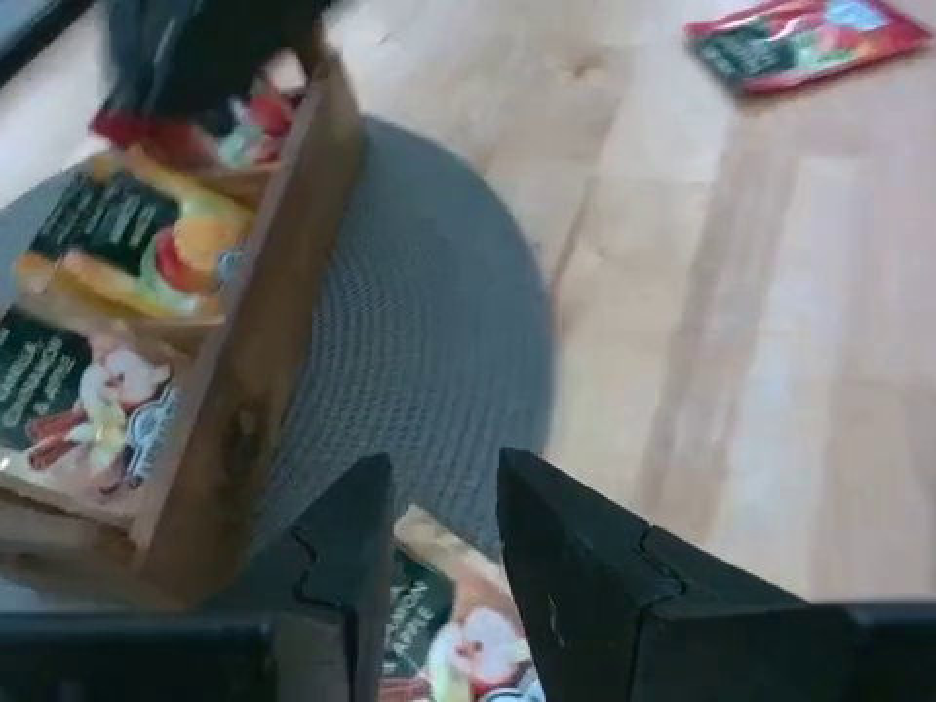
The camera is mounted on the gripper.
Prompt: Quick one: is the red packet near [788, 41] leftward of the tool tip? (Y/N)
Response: N.

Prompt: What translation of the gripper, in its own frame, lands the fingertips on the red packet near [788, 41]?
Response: 0.171 meters right, 0.093 meters up, 0.213 meters forward.

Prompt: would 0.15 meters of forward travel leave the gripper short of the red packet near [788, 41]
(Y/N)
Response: Y.

